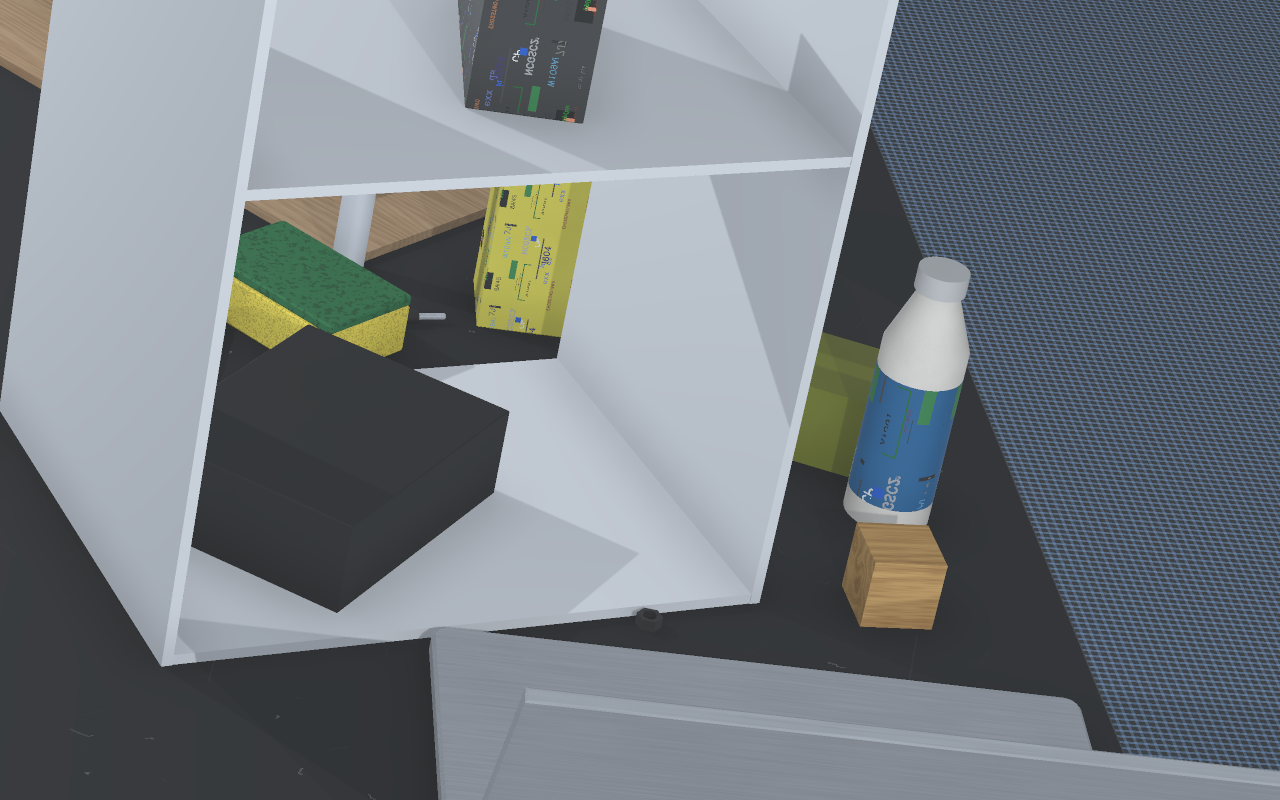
What's the distance between the bottle at (x=912, y=401) and the sponge at (x=311, y=292)?
0.4 meters
distance from camera to the block at (x=894, y=575)?
2.5 meters
How far does the box at (x=338, y=466) lie from the point of view of this shot?
2.4 meters
Depth reading at the spot at (x=444, y=453)?
2.5 meters
How far is the block at (x=894, y=575) located from the box at (x=338, y=466)?
0.3 meters
Not the pixel distance, the real one: how far is the spot at (x=617, y=430) from the spot at (x=666, y=530)?
0.1 meters
